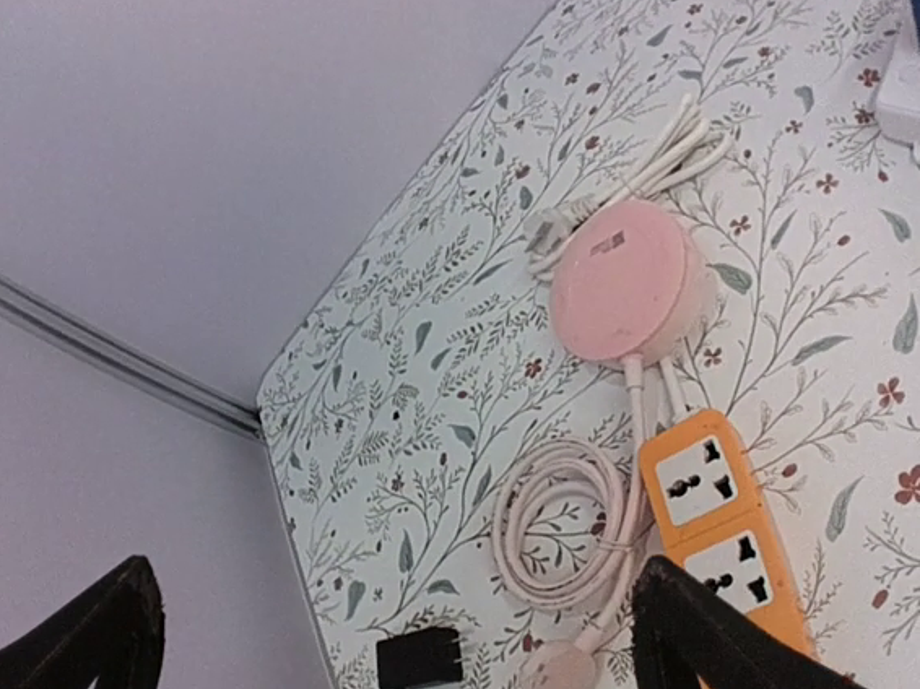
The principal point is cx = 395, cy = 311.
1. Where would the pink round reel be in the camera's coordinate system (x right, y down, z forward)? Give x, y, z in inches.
(5.2, -0.6, 11.4)
